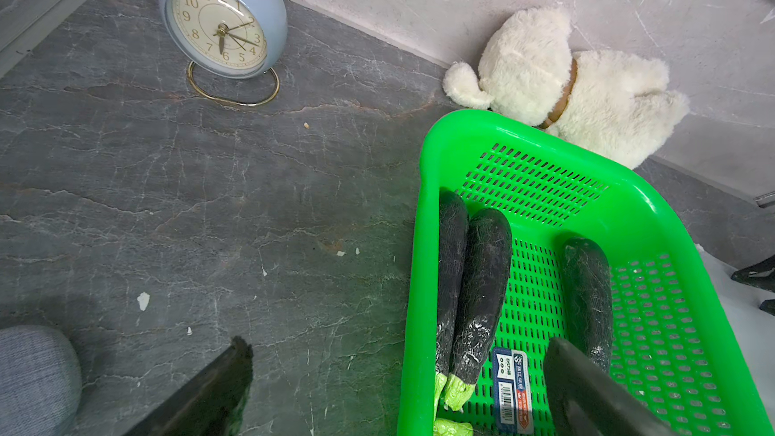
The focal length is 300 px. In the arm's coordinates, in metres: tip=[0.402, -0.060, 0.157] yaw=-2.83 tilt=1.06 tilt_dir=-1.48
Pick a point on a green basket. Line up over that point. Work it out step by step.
Green basket: at (416, 260)
Going straight down, the gripper lands at: (324, 375)
Offset right in the image ≈ 0.029 m
Offset up in the image ≈ 0.052 m
Image right, in the arm's axes = (cos(yaw), sin(yaw)) = (cos(-2.83), sin(-2.83)) = (-0.952, -0.307)
Image up, in the arm's axes = (-sin(yaw), cos(yaw)) = (0.307, -0.952)
Move = offset right × image right + offset up × image up = 0.029 × (-0.952, -0.307) + 0.052 × (0.307, -0.952) = (-0.012, -0.058) m
New position = tip + move = (0.402, -0.060) + (-0.012, -0.058) = (0.390, -0.118) m
Distance to move = √((-0.012)² + (-0.058)²) = 0.059 m
Lined up before the move (within 0.02 m)? 0.059 ≥ 0.02, so no
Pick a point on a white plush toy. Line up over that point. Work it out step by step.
White plush toy: at (574, 84)
Going straight down, the gripper lands at: (324, 375)
Offset right in the image ≈ 0.243 m
Offset up in the image ≈ 0.281 m
Image right, in the arm's axes = (cos(yaw), sin(yaw)) = (cos(-2.83), sin(-2.83)) = (-0.952, -0.307)
Image up, in the arm's axes = (-sin(yaw), cos(yaw)) = (0.307, -0.952)
Move = offset right × image right + offset up × image up = 0.243 × (-0.952, -0.307) + 0.281 × (0.307, -0.952) = (-0.145, -0.342) m
New position = tip + move = (0.402, -0.060) + (-0.145, -0.342) = (0.257, -0.402) m
Distance to move = √((-0.145)² + (-0.342)²) = 0.371 m
Lined up before the move (within 0.02 m)? 0.371 ≥ 0.02, so no
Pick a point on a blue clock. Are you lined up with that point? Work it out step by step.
Blue clock: at (224, 14)
Going straight down, the gripper lands at: (324, 375)
Offset right in the image ≈ -0.116 m
Offset up in the image ≈ 0.218 m
Image right, in the arm's axes = (cos(yaw), sin(yaw)) = (cos(-2.83), sin(-2.83)) = (-0.952, -0.307)
Image up, in the arm's axes = (-sin(yaw), cos(yaw)) = (0.307, -0.952)
Move = offset right × image right + offset up × image up = -0.116 × (-0.952, -0.307) + 0.218 × (0.307, -0.952) = (0.177, -0.172) m
New position = tip + move = (0.402, -0.060) + (0.177, -0.172) = (0.579, -0.232) m
Distance to move = √(0.177² + (-0.172)²) = 0.247 m
Lined up (within 0.02 m)? 0.247 ≥ 0.02, so no
